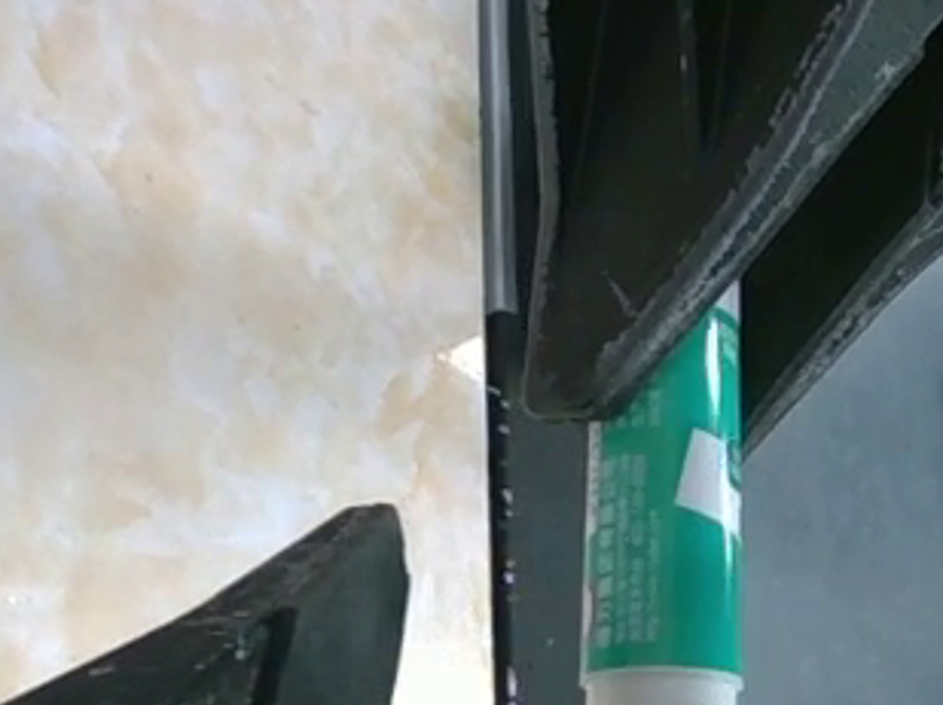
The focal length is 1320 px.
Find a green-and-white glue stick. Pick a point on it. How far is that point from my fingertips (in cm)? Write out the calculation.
Where the fingertips would meet: at (671, 550), depth ≈ 14.9 cm
Green-and-white glue stick: at (663, 456), depth ≈ 16.4 cm
Ahead = object depth - fingertip depth = 16.4 - 14.9 = 1.5 cm
Right of the fingertips ≈ -0.1 cm
Down from the fingertips ≈ -1.0 cm
Straight-line distance = √(ahead² + right² + down²) = √(1.5² + (-0.1)² + (-1.0)²) = 1.8 cm
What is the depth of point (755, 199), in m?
0.16
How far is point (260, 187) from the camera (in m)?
0.42
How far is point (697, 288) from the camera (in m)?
0.16
